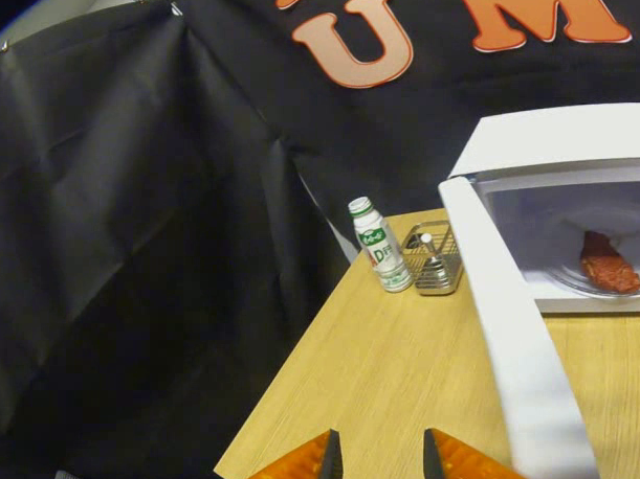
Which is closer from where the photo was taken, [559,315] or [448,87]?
[559,315]

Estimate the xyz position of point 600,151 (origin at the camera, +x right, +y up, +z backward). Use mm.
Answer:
(242, 108, -224)

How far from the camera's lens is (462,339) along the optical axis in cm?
41.8

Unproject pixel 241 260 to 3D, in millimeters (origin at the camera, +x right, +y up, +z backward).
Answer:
(-217, -62, -927)

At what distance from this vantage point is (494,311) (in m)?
0.164

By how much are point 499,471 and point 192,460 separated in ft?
3.071

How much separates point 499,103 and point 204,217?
760mm

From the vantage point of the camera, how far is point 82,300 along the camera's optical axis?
0.612 m

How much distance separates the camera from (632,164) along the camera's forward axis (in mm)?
193

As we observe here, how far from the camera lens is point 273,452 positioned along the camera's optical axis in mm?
403

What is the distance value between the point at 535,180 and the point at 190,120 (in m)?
0.831

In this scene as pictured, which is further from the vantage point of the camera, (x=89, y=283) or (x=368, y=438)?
(x=89, y=283)

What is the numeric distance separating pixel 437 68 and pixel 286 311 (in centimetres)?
86.6

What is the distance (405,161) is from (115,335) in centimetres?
86.0

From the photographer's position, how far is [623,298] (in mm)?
276

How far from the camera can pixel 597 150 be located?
0.228 metres

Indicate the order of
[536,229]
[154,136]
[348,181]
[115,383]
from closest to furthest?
[536,229] < [115,383] < [154,136] < [348,181]

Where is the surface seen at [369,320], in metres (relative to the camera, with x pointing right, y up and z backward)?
(0.081, -0.155, -0.555)

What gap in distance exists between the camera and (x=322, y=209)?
1130 mm

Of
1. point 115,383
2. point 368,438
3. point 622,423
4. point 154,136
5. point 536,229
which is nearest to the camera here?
point 622,423

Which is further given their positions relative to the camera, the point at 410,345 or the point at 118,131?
the point at 118,131

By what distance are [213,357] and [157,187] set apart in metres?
0.504

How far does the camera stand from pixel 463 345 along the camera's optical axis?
1.337 feet
